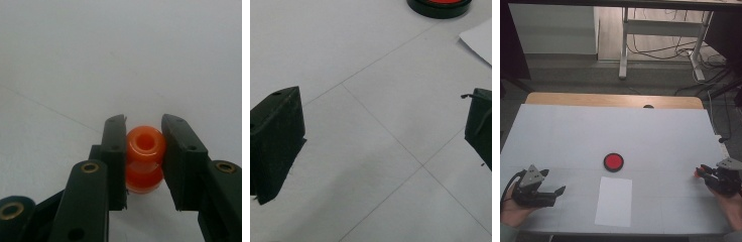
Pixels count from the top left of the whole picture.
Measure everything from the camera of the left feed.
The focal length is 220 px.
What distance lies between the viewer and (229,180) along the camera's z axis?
0.06 metres

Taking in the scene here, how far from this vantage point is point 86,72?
20.8 cm

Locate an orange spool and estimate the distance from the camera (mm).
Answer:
(144, 156), 89 mm

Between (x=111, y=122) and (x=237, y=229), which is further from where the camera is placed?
(x=111, y=122)

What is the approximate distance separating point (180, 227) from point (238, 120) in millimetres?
95

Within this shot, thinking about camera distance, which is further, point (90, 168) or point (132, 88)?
point (132, 88)

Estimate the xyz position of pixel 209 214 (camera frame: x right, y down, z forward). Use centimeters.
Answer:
(2.8, 3.0, 6.9)

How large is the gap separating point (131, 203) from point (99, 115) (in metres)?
0.07

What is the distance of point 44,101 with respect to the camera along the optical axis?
18.7 centimetres

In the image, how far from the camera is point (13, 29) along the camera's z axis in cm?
25.7

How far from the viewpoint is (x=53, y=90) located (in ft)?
0.64

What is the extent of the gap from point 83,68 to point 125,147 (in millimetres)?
151

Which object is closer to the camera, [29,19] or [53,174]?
[53,174]

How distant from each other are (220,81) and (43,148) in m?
0.16

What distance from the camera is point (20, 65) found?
0.712 feet

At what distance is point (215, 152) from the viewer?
0.15m

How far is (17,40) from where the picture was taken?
24.2 cm

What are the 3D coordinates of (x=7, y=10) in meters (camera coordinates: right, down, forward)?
(-0.147, -0.144, 0.285)
